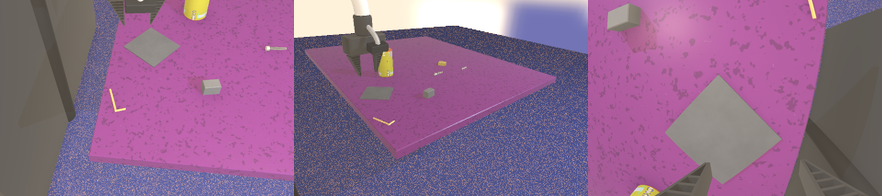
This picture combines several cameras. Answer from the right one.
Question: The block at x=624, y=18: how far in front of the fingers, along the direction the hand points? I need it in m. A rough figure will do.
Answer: The block at x=624, y=18: 0.06 meters.

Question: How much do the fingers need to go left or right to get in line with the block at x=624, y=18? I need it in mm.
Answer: 150 millimeters left.

